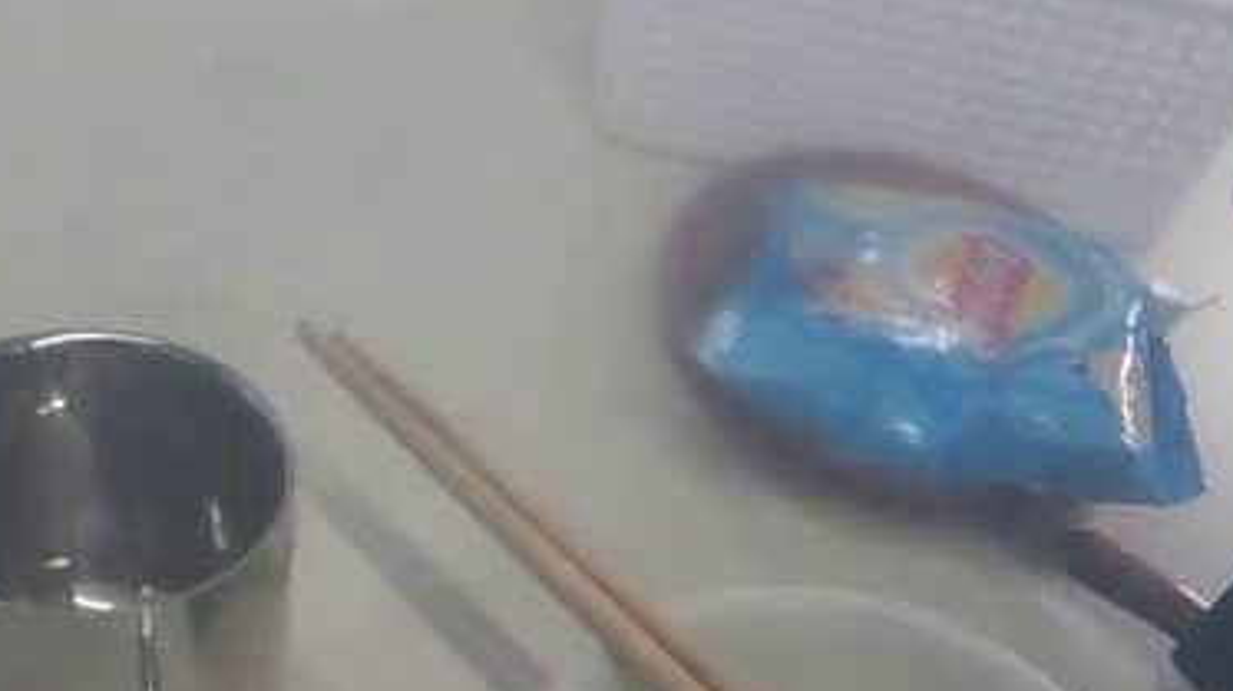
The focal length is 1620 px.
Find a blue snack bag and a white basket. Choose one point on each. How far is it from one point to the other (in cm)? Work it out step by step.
Blue snack bag: pixel (956, 342), depth ~ 42.6 cm
White basket: pixel (1052, 28), depth ~ 50.3 cm
Gap across the image ~ 11.5 cm
Depth gap = 50.3 - 42.6 = 7.7 cm
Straight-line distance = sqrt(gap across the image**2 + depth gap**2) = sqrt(11.5**2 + 7.7**2) = 13.8 cm
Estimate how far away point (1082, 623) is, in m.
0.451
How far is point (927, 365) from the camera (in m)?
0.420
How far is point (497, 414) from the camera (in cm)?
46.2
